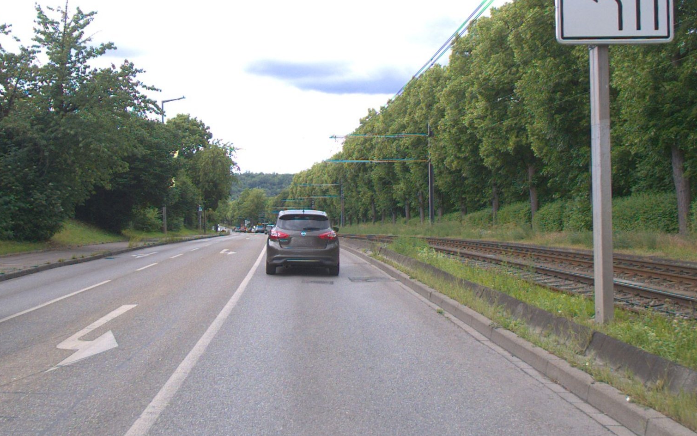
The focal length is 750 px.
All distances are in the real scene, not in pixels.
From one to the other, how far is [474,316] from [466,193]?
47.5 metres

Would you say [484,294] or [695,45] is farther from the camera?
[695,45]

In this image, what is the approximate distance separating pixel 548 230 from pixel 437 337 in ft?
94.7

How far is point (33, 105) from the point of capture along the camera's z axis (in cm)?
3070

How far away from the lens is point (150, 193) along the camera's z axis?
1804 inches

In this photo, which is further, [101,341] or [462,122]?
[462,122]

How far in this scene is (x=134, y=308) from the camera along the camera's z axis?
11.4 meters

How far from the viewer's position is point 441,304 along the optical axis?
1242 centimetres

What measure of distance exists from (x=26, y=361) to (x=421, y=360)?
3.93 metres

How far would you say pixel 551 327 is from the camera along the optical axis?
8.60 metres

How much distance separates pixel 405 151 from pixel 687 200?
44723 millimetres

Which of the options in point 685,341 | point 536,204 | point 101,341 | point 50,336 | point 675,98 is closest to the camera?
point 685,341

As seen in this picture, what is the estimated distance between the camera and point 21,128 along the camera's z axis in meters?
28.9

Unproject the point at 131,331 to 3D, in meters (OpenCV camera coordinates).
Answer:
(-2.66, 1.32, 9.14)

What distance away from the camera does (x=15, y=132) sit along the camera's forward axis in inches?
1223

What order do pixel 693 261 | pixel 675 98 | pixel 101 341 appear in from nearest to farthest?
pixel 101 341 < pixel 693 261 < pixel 675 98

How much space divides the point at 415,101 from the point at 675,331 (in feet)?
193

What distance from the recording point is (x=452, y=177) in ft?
190

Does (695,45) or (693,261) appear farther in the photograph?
(695,45)

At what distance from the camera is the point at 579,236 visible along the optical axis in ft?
97.6

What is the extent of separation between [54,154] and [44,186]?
1934mm

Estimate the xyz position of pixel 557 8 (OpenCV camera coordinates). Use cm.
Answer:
(224, -215, 802)

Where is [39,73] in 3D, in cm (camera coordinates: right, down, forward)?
(-1401, -625, 3333)
